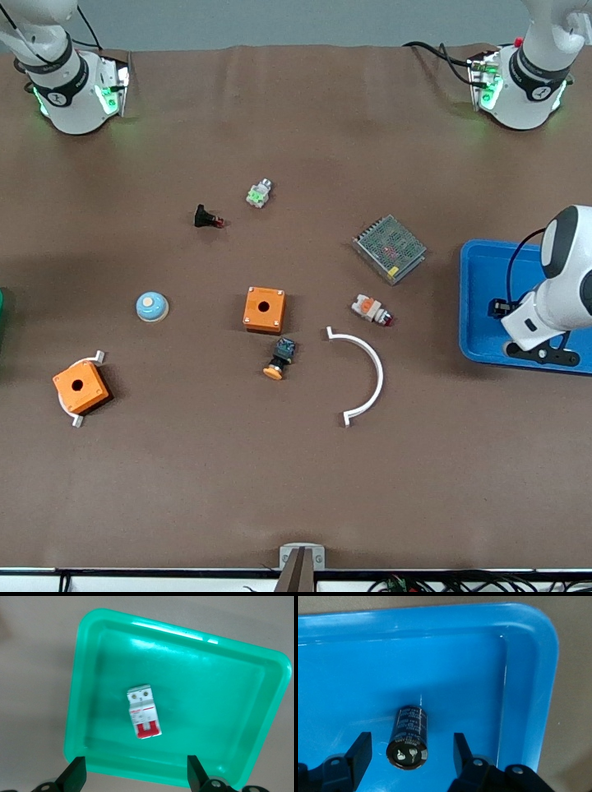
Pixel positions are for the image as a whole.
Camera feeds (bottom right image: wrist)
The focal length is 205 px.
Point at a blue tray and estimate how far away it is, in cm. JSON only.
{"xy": [528, 680], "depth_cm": 15.0}
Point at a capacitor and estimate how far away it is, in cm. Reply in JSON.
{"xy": [409, 738], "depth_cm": 13.8}
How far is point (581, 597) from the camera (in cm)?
15.1
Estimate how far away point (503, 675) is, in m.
0.172
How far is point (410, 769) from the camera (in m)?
0.144
